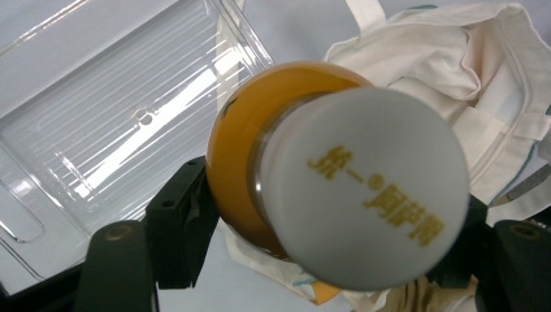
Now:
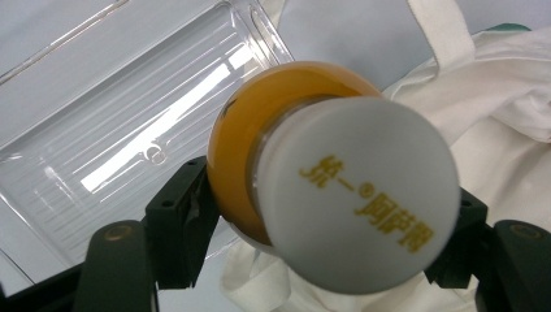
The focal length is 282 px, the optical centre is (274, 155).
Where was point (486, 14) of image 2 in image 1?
out of view
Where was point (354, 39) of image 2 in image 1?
[305, 19]
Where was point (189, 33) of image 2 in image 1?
[169, 14]
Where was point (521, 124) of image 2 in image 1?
[439, 83]
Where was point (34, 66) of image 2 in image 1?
[39, 42]
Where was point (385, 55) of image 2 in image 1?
[332, 32]
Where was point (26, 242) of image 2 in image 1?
[31, 194]
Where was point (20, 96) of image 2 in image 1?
[27, 67]
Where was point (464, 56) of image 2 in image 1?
[377, 21]
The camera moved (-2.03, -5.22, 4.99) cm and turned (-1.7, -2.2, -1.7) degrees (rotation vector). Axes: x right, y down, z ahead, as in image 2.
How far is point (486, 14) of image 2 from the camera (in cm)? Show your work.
Match in image 1: out of view, so can't triangulate
Depth ≈ 24.9 cm
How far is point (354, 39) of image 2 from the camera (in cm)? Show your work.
Match in image 1: (305, 19)
Lens distortion: small
Without the rotation = (305, 19) rotated by (1.7, 2.2, 1.7) degrees = (321, 9)
Shift in x = 321 - 354 = -33 px
Pixels from centre = 321 - 274 = 47 px
Depth = (focal length × move right - pixels from centre × move ahead) / shift = (282 × (-2.03) - 47 × 4.99) / (-33) = (-572.46 - 234.53) / (-33) = -806.99 / (-33) = 24.5 cm
